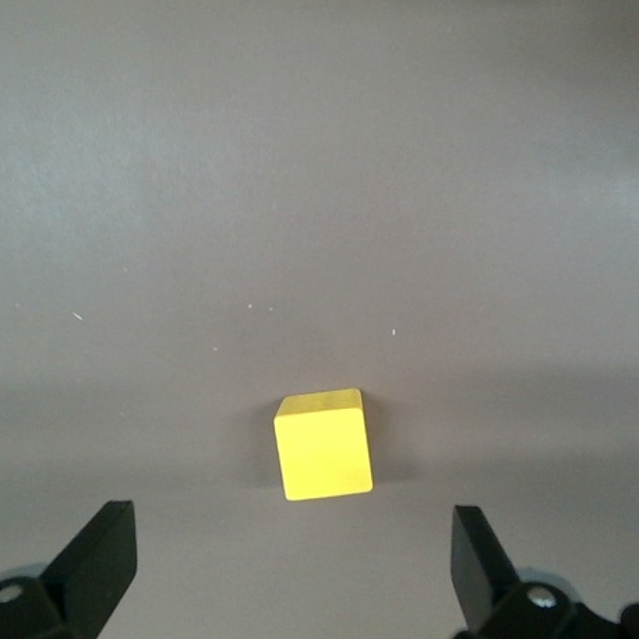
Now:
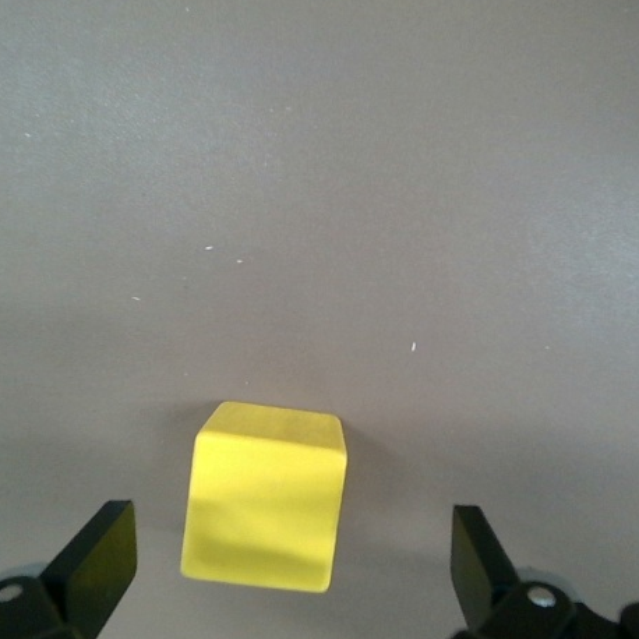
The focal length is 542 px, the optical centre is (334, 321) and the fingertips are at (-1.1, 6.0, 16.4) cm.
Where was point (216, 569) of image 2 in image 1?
[306, 493]
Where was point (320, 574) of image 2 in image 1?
[365, 481]
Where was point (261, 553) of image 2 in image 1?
[328, 477]
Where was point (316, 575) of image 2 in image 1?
[363, 483]
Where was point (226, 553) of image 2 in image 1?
[309, 482]
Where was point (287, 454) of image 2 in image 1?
[327, 417]
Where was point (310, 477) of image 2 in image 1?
[344, 428]
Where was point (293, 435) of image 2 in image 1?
[330, 406]
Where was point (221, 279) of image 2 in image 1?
[263, 322]
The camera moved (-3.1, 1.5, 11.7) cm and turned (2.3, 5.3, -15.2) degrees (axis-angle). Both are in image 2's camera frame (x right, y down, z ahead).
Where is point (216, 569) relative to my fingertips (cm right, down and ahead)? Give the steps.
Same point in image 1: (306, 493)
Lens distortion: small
Without the rotation = (306, 493) rotated by (-2.3, -5.3, 15.2) degrees = (207, 499)
Shift in y = 499 - 569 = -70 px
Pixels from centre = 499 - 321 = 178 px
Depth = (focal length · move down - pixels from centre · move ahead) / shift = (542 · 1.5 - 178 · 11.7) / (-70) = (813 - 2082.6) / (-70) = -1269.6 / (-70) = 18.1 cm
Right of the camera = (x - centre x) · depth / focal length = (216 - 334) · 18.1 / 542 = -3.9 cm
Down from the camera = (y - centre y) · depth / focal length = (569 - 321) · 18.1 / 542 = 8.3 cm
From the fingertips = (right, down, depth) - fingertips = (-3.9, 8.3, 18.1) - (-1.1, 6.0, 16.4) = (-2.8, 2.3, 1.7) cm
Is that point where the fingertips would close? no
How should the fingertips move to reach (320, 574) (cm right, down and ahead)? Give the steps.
Same point in image 1: (365, 481)
Lens distortion: small
Without the rotation = (365, 481) rotated by (-2.3, -5.3, 15.2) degrees = (269, 501)
Shift in y = 501 - 574 = -73 px
Pixels from centre = 501 - 321 = 180 px
Depth = (focal length · move down - pixels from centre · move ahead) / shift = (542 · 1.5 - 180 · 11.7) / (-73) = (813 - 2106) / (-73) = -1293 / (-73) = 17.7 cm
Right of the camera = (x - centre x) · depth / focal length = (320 - 334) · 17.7 / 542 = -0.5 cm
Down from the camera = (y - centre y) · depth / focal length = (574 - 321) · 17.7 / 542 = 8.3 cm
From the fingertips = (right, down, depth) - fingertips = (-0.5, 8.3, 17.7) - (-1.1, 6.0, 16.4) = (0.6, 2.3, 1.3) cm
Is that point where the fingertips would close? no
